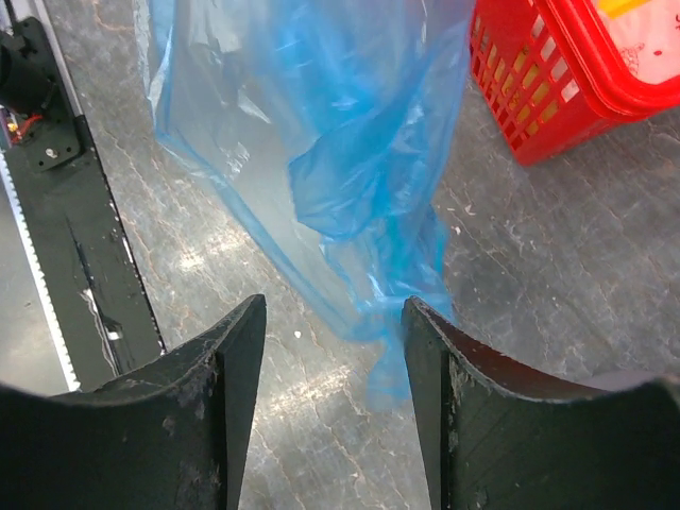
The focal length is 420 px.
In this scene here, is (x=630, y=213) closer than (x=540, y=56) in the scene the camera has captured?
No

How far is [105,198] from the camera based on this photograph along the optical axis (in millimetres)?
500

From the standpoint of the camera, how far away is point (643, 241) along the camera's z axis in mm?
411

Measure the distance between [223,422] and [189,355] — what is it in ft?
0.055

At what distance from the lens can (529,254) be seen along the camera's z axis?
1.397ft

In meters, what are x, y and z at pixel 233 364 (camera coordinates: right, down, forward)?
(-0.026, 0.026, 0.101)

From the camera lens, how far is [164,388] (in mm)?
73

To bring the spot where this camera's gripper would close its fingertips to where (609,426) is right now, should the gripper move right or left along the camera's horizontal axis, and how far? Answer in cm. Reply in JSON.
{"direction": "right", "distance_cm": 3.0}

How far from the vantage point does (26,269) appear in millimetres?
509

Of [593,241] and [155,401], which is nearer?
[155,401]

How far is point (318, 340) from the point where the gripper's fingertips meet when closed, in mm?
310

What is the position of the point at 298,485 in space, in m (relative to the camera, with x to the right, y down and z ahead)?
(-0.043, 0.244, 0.442)

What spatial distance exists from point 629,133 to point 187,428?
502mm

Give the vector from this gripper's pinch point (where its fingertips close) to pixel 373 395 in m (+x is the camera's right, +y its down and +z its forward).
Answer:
(0.039, 0.129, 0.288)

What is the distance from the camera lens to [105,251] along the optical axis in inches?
19.46

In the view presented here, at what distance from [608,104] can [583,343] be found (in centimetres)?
28.6

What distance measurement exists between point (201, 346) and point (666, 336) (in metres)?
0.469

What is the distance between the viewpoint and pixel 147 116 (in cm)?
50.1

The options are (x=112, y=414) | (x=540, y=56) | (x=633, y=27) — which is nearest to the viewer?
(x=112, y=414)

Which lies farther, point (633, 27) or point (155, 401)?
point (633, 27)

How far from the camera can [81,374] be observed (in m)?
0.484

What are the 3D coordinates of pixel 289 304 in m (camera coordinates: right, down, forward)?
(-0.053, 0.053, 0.458)

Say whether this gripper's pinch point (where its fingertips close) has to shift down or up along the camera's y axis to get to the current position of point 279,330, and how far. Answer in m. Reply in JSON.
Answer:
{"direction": "down", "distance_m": 0.064}

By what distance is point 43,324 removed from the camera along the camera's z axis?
0.499m

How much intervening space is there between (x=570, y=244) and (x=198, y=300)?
404 mm

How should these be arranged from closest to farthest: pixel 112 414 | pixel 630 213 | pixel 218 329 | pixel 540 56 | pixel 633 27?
pixel 112 414 → pixel 218 329 → pixel 540 56 → pixel 633 27 → pixel 630 213
